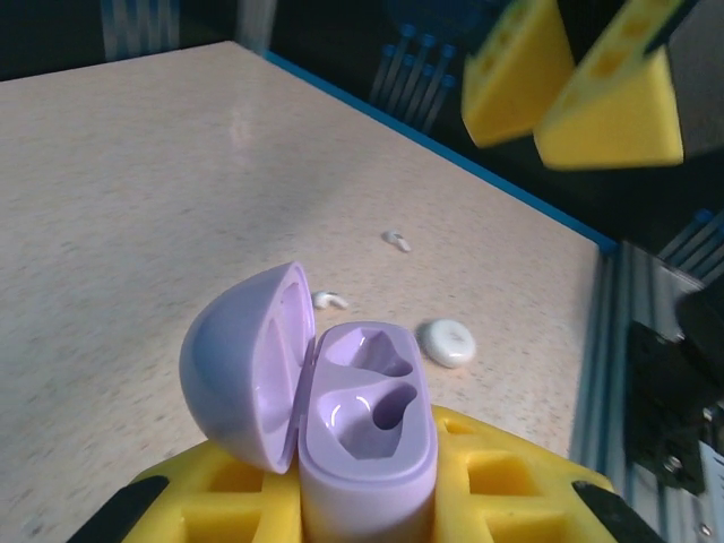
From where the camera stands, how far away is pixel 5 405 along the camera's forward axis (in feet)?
0.88

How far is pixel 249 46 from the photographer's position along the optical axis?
2.618 feet

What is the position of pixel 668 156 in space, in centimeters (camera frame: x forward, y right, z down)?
(13.1, 9.2, -3.4)

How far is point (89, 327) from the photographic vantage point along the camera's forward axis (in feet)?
1.06

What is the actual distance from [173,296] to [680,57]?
0.35m

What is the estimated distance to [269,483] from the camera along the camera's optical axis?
0.06 meters

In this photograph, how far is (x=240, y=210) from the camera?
0.46m

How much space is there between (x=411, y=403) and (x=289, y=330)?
0.03 metres

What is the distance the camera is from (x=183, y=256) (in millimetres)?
397

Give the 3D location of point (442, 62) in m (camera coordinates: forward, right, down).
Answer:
(0.689, 0.127, -0.327)

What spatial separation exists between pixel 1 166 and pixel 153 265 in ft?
0.60

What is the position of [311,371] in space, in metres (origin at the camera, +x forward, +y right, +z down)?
(0.081, -0.009, 0.018)

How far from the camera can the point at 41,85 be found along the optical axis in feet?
1.68

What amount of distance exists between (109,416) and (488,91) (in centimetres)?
29.3

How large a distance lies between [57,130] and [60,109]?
4.7 cm

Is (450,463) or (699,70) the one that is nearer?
(450,463)

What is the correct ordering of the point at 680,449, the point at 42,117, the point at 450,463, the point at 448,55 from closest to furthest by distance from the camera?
the point at 450,463 → the point at 680,449 → the point at 42,117 → the point at 448,55

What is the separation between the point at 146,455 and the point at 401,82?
0.66 metres

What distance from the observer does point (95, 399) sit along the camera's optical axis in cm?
28.8

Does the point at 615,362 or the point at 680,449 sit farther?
the point at 615,362

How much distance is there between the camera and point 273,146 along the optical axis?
22.52 inches

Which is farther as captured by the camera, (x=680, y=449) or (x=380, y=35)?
(x=380, y=35)

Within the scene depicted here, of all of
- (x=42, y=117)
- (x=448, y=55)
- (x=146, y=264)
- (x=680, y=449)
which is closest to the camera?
(x=146, y=264)
